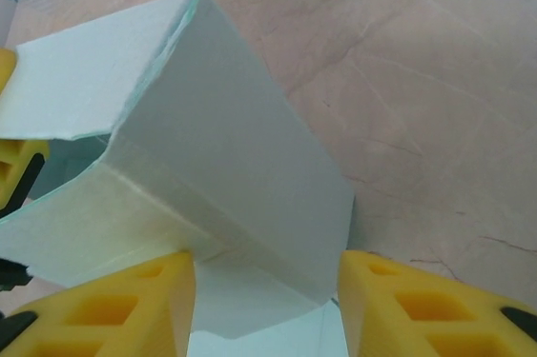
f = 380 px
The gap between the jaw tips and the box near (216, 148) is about 3 cm.
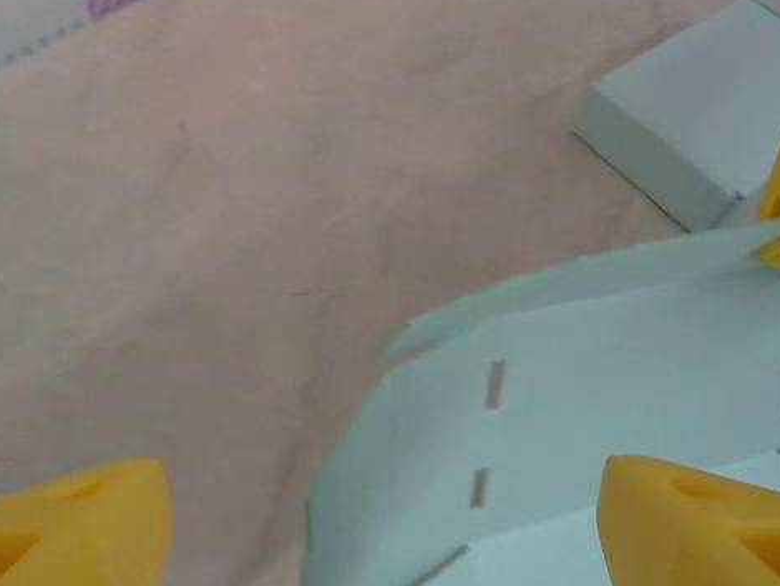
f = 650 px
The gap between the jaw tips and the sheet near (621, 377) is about 15 cm.
